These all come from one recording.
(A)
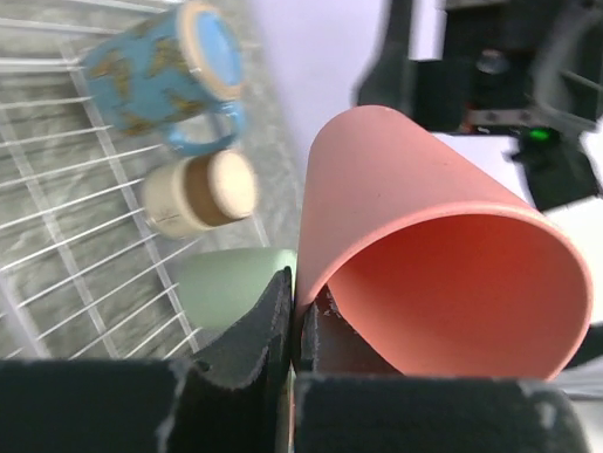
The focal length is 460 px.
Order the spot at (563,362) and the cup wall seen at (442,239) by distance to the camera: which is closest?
the spot at (563,362)
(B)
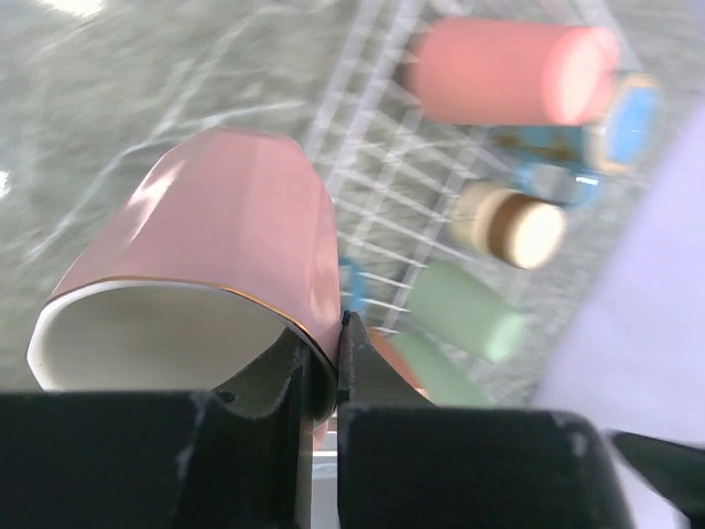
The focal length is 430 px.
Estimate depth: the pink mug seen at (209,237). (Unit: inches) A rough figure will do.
about 4 inches
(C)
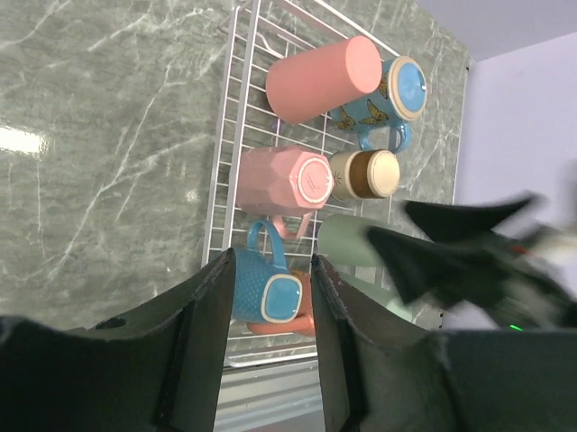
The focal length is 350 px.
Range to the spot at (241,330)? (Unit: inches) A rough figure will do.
about 20 inches
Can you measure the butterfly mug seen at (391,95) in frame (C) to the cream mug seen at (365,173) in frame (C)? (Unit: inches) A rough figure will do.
about 4 inches
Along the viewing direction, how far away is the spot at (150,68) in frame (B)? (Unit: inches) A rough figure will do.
about 12 inches
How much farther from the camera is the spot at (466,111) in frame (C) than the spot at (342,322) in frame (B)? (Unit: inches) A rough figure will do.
31 inches
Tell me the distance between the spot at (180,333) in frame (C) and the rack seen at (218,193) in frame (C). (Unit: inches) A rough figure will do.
about 16 inches
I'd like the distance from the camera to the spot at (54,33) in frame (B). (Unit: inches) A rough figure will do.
about 11 inches
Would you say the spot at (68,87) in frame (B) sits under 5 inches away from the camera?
no
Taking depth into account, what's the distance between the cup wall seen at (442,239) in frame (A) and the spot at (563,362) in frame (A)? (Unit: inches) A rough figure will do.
about 3 inches
